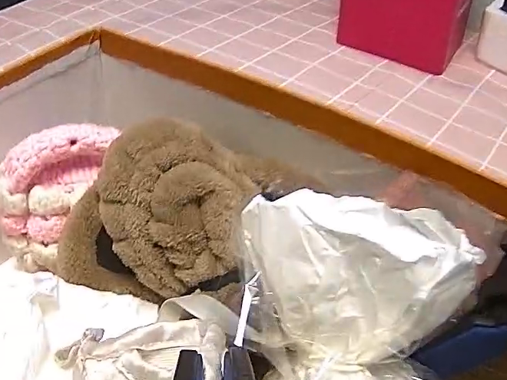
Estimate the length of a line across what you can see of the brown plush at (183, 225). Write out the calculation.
Actual span ≈ 7.4 cm
Opposite edges: (152, 299), (219, 144)
Span in the image = √((219 - 152)² + (299 - 144)²) = 169 px
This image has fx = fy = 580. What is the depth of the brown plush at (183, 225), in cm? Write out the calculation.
Depth = focal length · actual span / span in the image = 580 · 7.4 / 169 = 25.4 cm
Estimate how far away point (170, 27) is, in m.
0.567
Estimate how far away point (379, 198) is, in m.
0.245
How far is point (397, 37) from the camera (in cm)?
50.4
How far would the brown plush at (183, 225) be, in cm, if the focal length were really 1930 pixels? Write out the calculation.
Depth = focal length · actual span / span in the image = 1930 · 7.4 / 169 = 84.5 cm
